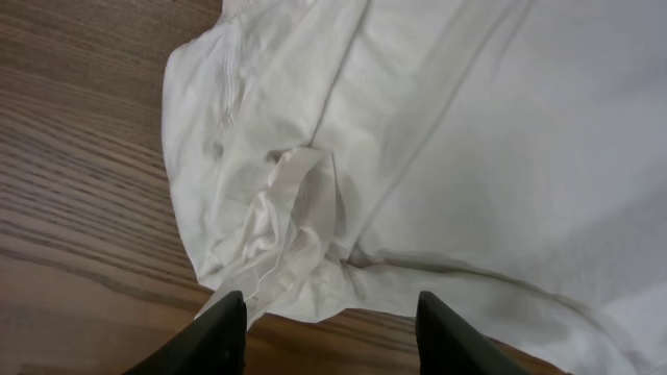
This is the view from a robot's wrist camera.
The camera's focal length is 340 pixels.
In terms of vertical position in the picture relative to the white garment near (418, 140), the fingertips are further down.
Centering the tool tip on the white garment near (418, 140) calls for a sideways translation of 6 centimeters to the right.
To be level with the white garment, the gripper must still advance 16 centimeters.
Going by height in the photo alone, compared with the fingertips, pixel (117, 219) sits higher.
